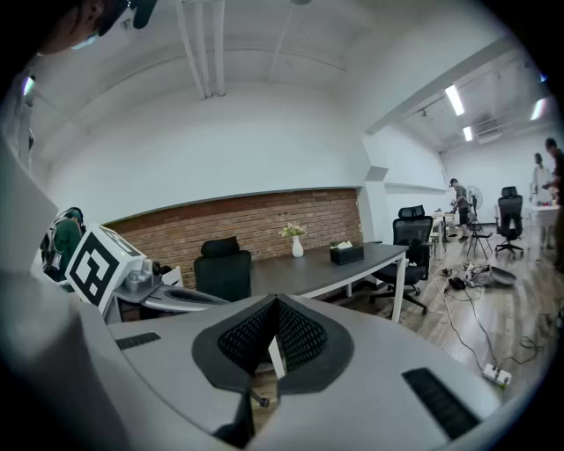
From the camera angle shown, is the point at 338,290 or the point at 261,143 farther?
the point at 338,290

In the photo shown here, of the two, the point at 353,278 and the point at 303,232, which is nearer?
the point at 353,278

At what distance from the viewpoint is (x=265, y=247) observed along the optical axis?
1.364 m

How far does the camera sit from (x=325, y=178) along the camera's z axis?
55.46 inches

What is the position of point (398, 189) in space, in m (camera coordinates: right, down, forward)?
(2.237, -0.746, 1.958)

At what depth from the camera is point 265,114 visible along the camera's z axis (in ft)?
4.119

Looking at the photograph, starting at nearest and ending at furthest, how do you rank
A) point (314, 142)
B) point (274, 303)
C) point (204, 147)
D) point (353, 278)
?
1. point (274, 303)
2. point (353, 278)
3. point (204, 147)
4. point (314, 142)

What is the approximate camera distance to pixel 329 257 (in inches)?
40.74

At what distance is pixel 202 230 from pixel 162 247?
474 millimetres

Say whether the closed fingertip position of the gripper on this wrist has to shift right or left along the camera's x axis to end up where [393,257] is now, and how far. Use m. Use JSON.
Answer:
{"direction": "right", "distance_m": 0.811}

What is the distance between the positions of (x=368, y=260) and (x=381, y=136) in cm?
237.4

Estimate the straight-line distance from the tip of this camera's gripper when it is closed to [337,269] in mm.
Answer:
754

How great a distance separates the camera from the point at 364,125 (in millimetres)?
1305

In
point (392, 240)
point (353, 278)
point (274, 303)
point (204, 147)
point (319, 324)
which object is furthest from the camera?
point (392, 240)

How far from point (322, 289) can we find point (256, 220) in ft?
3.121

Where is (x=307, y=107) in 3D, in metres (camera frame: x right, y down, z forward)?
(0.366, -1.604, 1.382)

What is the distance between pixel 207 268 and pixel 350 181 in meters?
1.803

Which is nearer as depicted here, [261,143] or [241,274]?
[241,274]

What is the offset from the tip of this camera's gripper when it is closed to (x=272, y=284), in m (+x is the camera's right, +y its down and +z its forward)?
(-0.029, 0.247, 0.597)

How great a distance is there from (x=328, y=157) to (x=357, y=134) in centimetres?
57.9

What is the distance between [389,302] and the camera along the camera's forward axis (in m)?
1.183

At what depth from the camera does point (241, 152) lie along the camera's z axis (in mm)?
1193

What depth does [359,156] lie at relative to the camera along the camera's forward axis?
144.9 cm

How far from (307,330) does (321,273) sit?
0.737 meters

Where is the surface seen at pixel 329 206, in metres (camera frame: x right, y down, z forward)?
(0.608, -0.281, 1.561)

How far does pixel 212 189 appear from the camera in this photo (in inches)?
44.35

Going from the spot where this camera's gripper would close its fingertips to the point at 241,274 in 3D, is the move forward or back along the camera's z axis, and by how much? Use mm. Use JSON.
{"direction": "forward", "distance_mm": 889}
